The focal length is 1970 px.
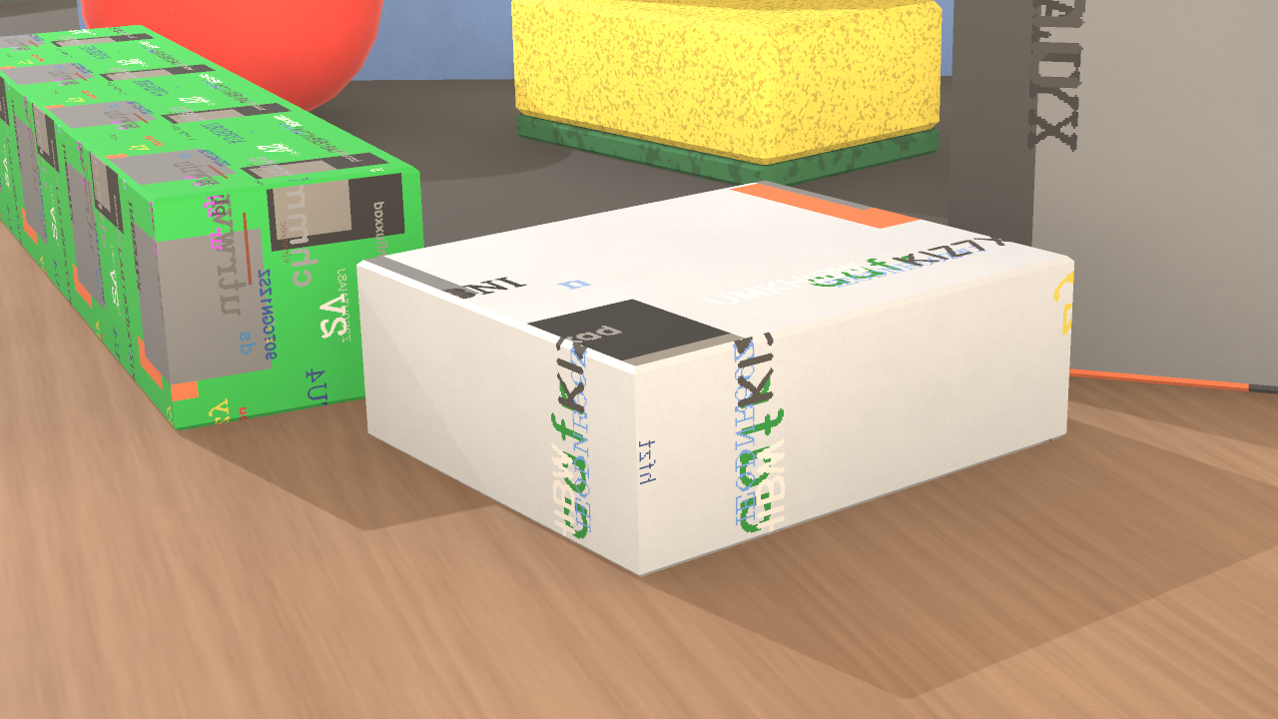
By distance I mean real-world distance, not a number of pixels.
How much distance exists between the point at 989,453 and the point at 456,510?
79 mm

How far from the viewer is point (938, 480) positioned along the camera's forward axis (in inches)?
11.26

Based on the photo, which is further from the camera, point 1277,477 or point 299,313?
point 299,313

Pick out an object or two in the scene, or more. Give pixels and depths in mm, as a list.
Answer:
- sponge (732, 83): 459 mm

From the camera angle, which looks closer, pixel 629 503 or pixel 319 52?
pixel 629 503

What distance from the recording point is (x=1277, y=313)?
31.2 centimetres

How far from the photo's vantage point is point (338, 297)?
1.047ft

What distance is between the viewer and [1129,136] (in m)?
0.311

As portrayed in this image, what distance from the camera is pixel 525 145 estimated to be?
0.518m

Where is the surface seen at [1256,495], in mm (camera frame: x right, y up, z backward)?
(87, -19, -278)

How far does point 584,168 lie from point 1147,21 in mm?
206

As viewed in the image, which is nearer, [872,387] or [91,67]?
[872,387]

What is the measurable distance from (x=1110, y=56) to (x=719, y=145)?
168 mm

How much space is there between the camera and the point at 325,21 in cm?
52.0

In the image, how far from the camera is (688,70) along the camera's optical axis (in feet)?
1.541

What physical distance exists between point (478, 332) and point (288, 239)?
5.3 cm

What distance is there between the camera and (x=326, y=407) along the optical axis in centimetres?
32.3

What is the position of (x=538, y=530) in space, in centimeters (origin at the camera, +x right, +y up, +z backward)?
(-1.4, -2.4, -27.2)
